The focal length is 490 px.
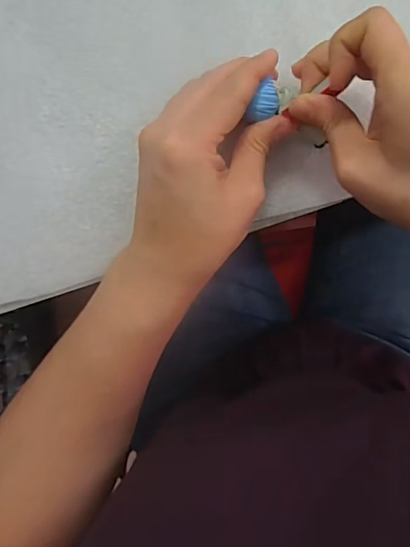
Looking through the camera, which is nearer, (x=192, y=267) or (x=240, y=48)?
(x=192, y=267)

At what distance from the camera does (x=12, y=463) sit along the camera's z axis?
29.5 cm

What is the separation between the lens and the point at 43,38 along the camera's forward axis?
0.266m

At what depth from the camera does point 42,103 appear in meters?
0.273

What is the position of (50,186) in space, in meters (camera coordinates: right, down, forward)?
(-0.085, -0.051, 0.282)

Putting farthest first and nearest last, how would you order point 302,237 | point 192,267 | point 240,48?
point 302,237 → point 240,48 → point 192,267

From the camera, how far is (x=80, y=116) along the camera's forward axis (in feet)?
0.904

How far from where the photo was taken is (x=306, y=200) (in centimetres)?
28.4

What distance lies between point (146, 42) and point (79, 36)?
0.037m

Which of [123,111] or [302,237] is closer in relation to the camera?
[123,111]

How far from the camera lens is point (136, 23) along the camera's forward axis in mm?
264

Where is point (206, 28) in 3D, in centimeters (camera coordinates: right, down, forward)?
(0.0, -14.3, 26.4)

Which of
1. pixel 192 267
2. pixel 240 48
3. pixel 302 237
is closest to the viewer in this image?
pixel 192 267

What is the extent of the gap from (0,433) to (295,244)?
36.9 centimetres

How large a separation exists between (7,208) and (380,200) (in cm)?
19.9

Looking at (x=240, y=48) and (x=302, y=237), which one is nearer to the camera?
(x=240, y=48)

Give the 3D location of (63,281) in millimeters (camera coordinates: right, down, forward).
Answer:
(-77, 1, 293)

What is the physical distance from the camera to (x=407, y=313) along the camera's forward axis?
0.482 meters

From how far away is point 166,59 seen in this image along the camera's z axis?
0.268m

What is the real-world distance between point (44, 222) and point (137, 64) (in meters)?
0.103

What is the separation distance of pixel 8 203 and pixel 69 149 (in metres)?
0.043

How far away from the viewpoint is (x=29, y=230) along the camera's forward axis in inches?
11.23

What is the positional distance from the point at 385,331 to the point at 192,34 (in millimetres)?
344
